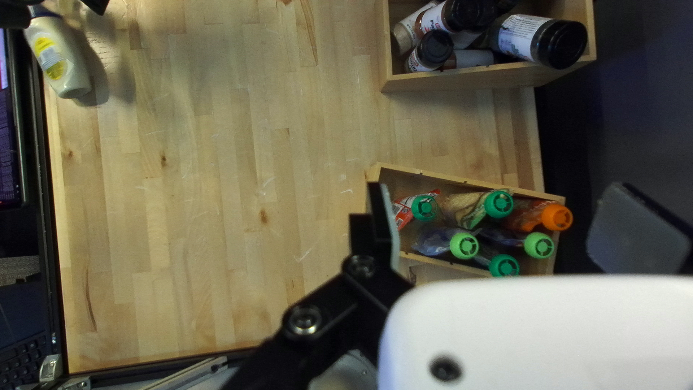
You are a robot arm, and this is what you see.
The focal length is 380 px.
How broad is the orange cap at (x=557, y=216)? Spell it out.
=> Four centimetres
When you look at this picture and think about how far things are from the camera, which would you say is nearer, the orange cap at (x=557, y=216) or the wooden box at (x=516, y=75)?
=> The orange cap
distance camera the keyboard at (x=22, y=356)
Spell it out.
=> Fifty-six centimetres
